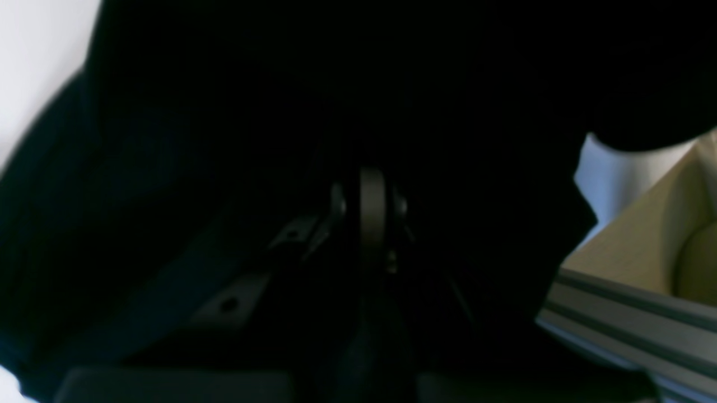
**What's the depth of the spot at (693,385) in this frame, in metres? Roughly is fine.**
0.16 m, roughly.

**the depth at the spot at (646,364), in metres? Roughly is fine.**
Approximately 0.18 m.

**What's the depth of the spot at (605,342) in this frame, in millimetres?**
205 mm, roughly.

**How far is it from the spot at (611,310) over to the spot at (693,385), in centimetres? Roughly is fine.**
Around 6 cm, point to point.

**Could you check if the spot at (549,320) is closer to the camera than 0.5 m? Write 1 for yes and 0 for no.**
1

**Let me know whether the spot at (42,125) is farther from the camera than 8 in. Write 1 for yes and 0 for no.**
0

